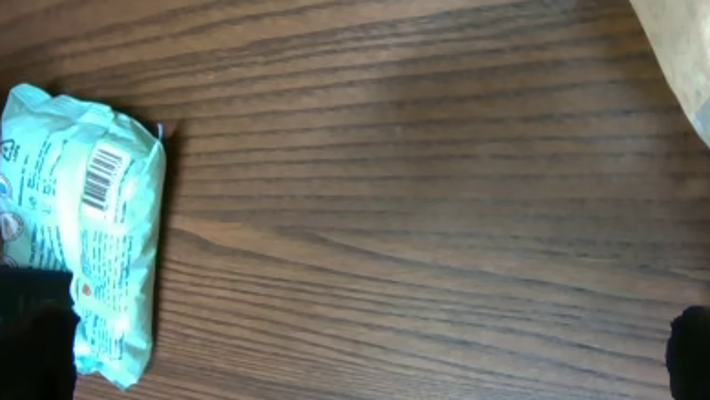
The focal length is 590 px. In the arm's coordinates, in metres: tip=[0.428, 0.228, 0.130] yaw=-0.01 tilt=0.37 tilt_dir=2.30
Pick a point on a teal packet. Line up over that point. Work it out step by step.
Teal packet: at (83, 157)
Where the gripper would land: (478, 155)
Error right in the image ≈ -0.160 m
Error up in the image ≈ -0.007 m
Image right, in the arm's axes = (cos(yaw), sin(yaw)) = (cos(-0.01), sin(-0.01)) = (1.000, -0.010)
Image up, in the arm's axes = (-sin(yaw), cos(yaw)) = (0.010, 1.000)
Move = error right · image right + error up · image up = -0.160 · (1.000, -0.010) + (-0.007) · (0.010, 1.000) = (-0.160, -0.005) m
Goal = tip + move = (0.428, 0.228) + (-0.160, -0.005) = (0.268, 0.223) m
Distance to move = √((-0.160)² + (-0.005)²) = 0.160 m
Lined up already (within 0.02 m)? 0.160 ≥ 0.02, so no
